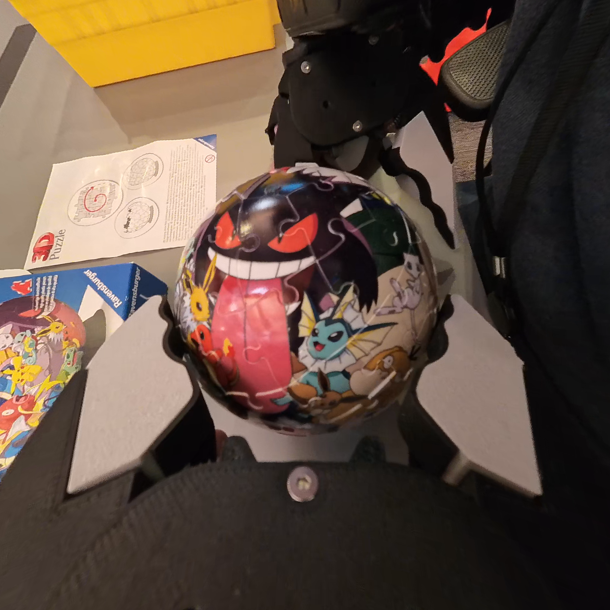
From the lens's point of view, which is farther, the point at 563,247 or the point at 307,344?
the point at 563,247

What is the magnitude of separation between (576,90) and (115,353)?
20.8cm

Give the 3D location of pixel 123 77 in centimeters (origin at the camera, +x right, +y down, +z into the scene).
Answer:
(-24.7, -31.2, 35.3)

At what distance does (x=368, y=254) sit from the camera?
0.275ft

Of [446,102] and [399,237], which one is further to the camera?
[446,102]

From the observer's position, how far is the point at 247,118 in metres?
0.309

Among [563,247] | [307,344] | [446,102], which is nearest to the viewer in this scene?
[307,344]

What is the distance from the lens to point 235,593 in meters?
0.037

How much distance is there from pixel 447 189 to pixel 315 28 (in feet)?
0.410

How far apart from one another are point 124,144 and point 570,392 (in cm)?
48.8

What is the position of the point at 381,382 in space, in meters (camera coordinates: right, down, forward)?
(0.027, 0.027, 0.091)

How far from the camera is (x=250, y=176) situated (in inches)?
11.01

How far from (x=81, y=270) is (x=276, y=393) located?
210 mm

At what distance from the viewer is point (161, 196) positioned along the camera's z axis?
0.284 meters

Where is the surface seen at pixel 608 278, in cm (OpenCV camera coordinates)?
(13.6, -1.2, 11.5)

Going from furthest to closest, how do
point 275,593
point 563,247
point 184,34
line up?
point 184,34 → point 563,247 → point 275,593

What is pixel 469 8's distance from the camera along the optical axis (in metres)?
0.171

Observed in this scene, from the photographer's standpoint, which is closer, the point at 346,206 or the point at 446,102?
the point at 346,206

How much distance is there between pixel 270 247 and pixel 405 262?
47 mm

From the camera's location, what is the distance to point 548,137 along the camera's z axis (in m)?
0.126

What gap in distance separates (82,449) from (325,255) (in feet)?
0.255

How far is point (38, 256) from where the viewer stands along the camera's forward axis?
10.83 inches

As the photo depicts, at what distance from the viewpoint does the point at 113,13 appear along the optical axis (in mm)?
291
